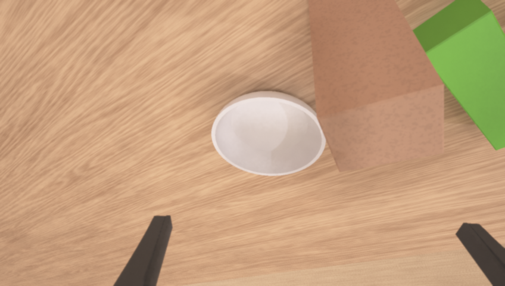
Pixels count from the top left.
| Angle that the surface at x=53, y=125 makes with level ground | 0 deg |
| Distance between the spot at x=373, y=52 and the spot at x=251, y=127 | 173 mm |
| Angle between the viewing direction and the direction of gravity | 48 deg |
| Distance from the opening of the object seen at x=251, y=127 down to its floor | 22 mm |
